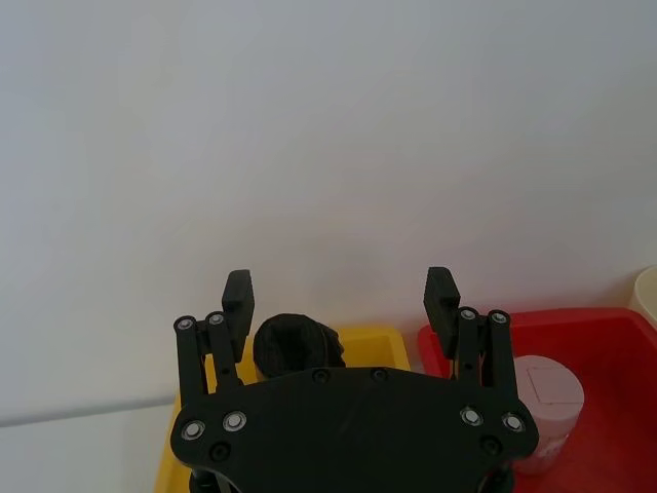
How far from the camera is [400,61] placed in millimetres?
229

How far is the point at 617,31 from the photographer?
0.779 ft

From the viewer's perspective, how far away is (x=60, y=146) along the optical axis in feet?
0.756

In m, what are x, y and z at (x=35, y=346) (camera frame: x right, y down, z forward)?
(-0.238, 0.081, 0.326)

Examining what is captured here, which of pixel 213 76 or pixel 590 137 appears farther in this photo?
pixel 590 137

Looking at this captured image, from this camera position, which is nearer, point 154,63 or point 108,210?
point 154,63

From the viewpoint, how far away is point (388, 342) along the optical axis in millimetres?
341

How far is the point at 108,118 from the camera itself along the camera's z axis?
22.5 cm

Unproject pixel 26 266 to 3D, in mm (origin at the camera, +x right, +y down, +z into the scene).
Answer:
(-209, 13, 278)

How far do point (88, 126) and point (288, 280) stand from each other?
16.5 cm

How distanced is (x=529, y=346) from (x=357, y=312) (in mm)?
150

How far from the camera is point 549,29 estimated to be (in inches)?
9.11

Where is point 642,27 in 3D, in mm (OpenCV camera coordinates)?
(187, -131, 238)

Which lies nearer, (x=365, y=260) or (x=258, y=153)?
(x=258, y=153)

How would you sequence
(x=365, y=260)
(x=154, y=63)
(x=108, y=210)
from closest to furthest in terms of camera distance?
(x=154, y=63)
(x=108, y=210)
(x=365, y=260)

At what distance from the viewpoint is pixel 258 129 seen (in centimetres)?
23.6

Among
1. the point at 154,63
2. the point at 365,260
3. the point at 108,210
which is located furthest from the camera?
the point at 365,260

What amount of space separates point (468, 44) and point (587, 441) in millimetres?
312

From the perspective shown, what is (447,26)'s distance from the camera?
0.733 ft

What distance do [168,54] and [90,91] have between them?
47 millimetres

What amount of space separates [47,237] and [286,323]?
0.576 ft

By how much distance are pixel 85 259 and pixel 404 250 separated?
8.99 inches

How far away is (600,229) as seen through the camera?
0.325m
